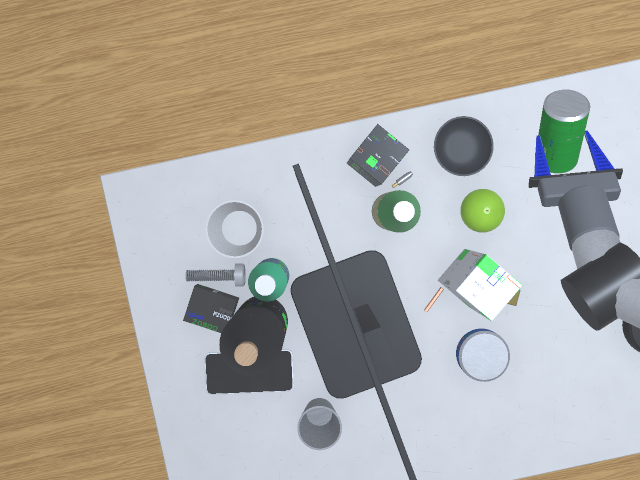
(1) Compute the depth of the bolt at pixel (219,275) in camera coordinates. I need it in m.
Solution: 1.31 m
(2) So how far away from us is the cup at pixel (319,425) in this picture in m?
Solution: 1.34 m
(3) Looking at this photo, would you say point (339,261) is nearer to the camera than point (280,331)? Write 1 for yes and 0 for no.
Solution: 0
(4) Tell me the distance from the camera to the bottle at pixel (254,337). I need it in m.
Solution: 1.06 m
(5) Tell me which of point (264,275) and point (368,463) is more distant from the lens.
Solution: point (368,463)
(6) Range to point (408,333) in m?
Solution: 1.33 m
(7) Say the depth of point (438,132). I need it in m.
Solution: 1.30 m
